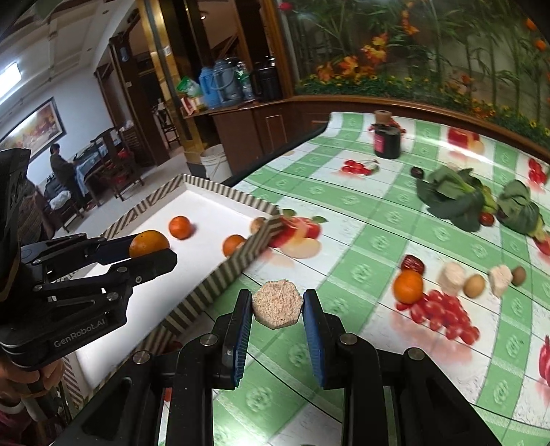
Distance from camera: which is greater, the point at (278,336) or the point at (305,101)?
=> It would be the point at (305,101).
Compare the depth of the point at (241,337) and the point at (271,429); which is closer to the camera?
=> The point at (241,337), it seems.
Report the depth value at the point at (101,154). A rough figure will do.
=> 236 cm from the camera.
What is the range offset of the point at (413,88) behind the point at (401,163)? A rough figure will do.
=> by 48 cm
